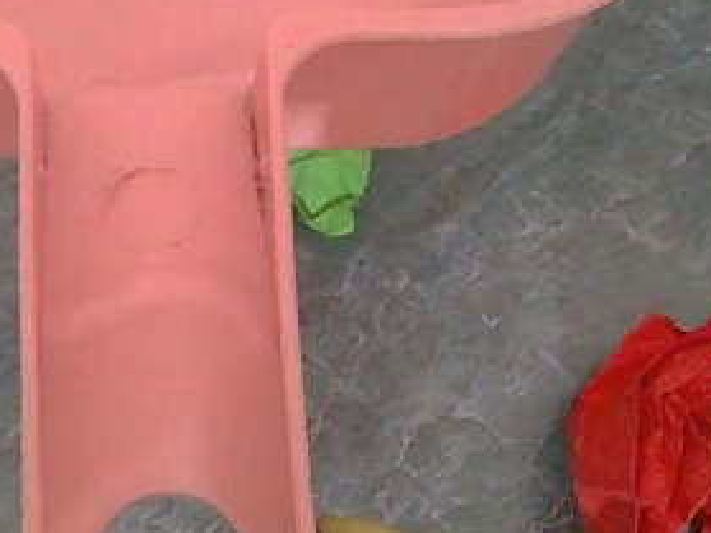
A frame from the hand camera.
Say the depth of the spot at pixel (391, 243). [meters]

About 0.283 meters.

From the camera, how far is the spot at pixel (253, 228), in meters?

About 0.094 meters from the camera.

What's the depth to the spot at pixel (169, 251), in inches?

Estimated at 3.6 inches.

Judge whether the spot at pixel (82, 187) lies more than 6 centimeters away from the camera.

yep

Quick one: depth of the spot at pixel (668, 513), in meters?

Roughly 0.221 meters from the viewpoint.

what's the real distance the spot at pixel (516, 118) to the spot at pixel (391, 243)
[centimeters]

That's roughly 5.3 centimeters.

